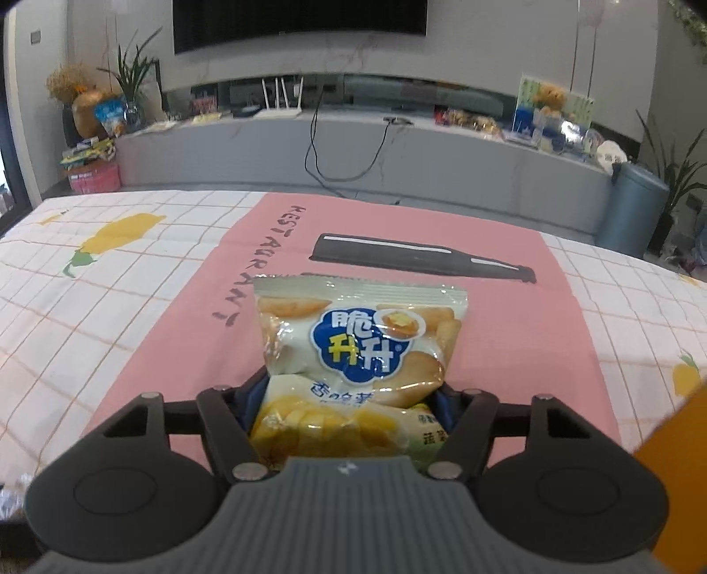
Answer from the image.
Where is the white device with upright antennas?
On the long ledge beneath the wall screen.
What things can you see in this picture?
I can see a black gripper, a snack bag, a table covering with a bottle design, potted plants, a router with antennas and a dark screen on the wall.
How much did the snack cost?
The photo doesn't show a price, so I can't tell what it cost.
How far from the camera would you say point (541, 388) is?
0.156 m
